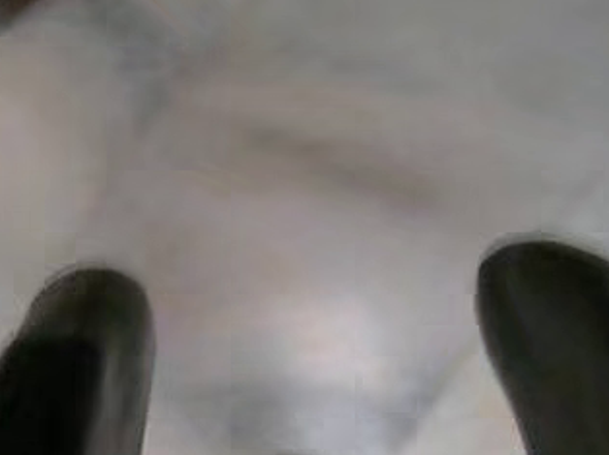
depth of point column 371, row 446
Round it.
0.62 m or so.
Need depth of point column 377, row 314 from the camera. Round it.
I'd say 0.63 m.
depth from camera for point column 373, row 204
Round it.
Around 0.65 m.
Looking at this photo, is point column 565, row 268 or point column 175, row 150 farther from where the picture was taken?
That's point column 175, row 150.
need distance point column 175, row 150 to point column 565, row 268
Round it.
Just about 0.58 m.
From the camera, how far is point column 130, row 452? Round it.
0.08 m or so.
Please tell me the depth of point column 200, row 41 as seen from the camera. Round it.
I'd say 0.67 m.
